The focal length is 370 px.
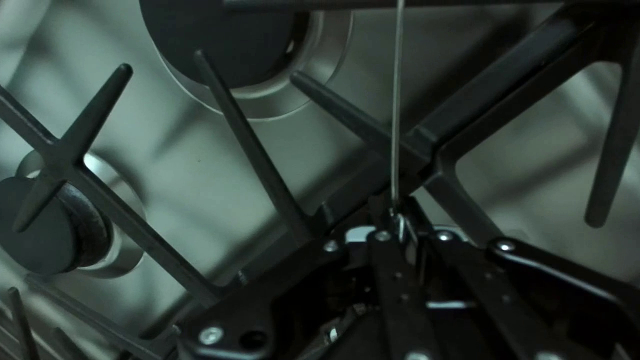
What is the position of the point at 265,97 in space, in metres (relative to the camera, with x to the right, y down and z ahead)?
(-0.035, -0.052, 0.227)

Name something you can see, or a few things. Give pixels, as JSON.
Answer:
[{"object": "whisk", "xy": [396, 109]}]

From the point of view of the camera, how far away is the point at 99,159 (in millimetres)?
285

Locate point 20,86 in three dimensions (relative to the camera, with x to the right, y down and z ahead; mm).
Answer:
(-232, -73, 282)

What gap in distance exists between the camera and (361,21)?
218mm

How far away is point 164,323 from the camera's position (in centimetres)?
34.8

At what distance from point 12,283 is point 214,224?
209 mm

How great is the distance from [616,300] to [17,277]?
429 millimetres

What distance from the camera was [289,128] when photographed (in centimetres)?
25.0

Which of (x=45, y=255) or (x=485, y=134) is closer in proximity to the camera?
(x=485, y=134)

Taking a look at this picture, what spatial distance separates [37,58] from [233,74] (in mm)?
184

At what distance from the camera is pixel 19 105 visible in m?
0.197

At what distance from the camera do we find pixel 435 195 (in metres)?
0.164

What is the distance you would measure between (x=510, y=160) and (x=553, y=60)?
93mm

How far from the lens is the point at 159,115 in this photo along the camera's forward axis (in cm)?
26.8

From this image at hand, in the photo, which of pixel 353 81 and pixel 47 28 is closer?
pixel 353 81

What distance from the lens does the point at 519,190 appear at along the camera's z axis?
0.239 meters
